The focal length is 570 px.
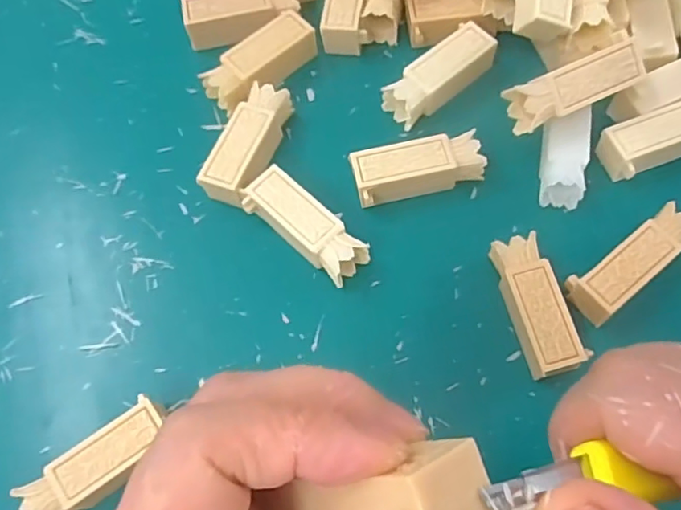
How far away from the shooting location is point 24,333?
274 mm

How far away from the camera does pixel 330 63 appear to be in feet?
1.052

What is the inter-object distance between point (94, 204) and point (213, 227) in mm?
62

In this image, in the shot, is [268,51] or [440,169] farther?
[268,51]

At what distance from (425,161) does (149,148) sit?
0.144 meters

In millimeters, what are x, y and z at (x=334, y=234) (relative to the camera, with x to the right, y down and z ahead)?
(-2, -8, 259)

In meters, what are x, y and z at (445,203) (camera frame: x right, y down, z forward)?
(0.052, -0.025, 0.281)

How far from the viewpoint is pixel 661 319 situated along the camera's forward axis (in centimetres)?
24.4

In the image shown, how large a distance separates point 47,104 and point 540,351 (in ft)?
0.938

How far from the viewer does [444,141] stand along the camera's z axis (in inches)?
10.71

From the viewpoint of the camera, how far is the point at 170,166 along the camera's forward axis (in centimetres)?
30.5

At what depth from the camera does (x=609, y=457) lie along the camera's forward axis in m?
0.123

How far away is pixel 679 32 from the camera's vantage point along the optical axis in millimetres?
277

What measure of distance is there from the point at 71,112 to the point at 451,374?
0.799 ft

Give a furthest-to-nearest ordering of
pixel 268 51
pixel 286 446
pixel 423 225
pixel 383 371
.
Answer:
pixel 268 51 > pixel 423 225 > pixel 383 371 > pixel 286 446

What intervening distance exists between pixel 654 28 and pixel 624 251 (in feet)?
0.402

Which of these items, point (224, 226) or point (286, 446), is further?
point (224, 226)

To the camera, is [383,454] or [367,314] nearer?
[383,454]

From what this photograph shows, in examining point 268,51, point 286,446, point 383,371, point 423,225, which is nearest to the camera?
point 286,446

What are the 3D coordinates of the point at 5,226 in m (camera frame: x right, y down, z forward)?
(-0.165, -0.013, 0.299)

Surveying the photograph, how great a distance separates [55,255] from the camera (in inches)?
11.36

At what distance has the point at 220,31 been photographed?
0.320 metres

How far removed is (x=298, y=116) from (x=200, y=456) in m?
0.237
